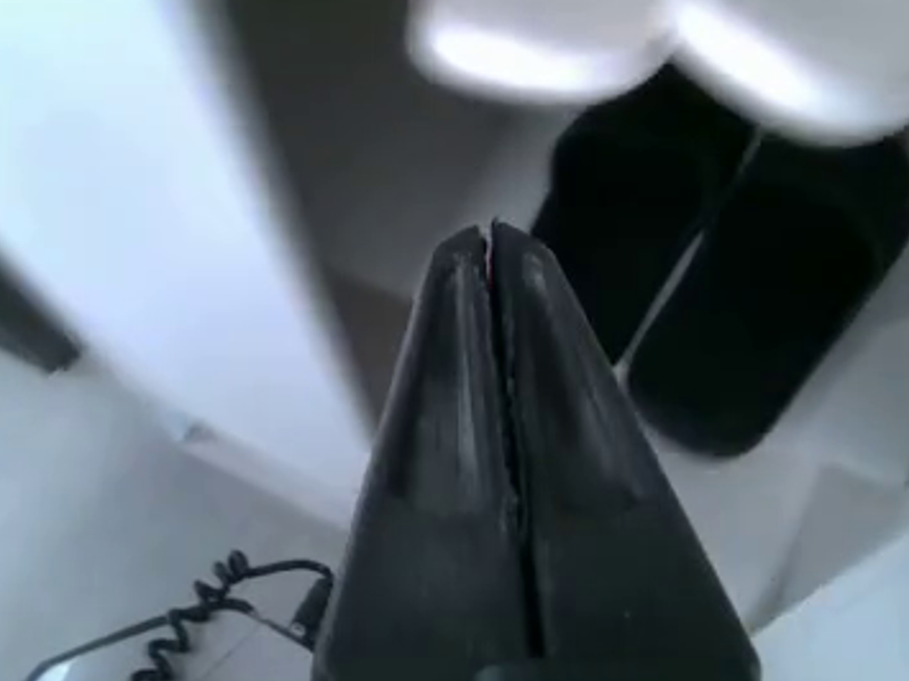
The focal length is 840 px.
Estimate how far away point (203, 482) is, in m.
0.917
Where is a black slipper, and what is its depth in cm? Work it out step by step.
Location: (818, 221)
Edges: (703, 241), (846, 326)
Apparent span = √((846 − 703)² + (326 − 241)²) = 166 px
Real span ≈ 9.0 cm
Depth = focal length × real span / apparent span = 840 × 9.0 / 166 = 45.5 cm
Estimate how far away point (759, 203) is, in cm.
49.1
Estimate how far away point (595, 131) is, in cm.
52.0
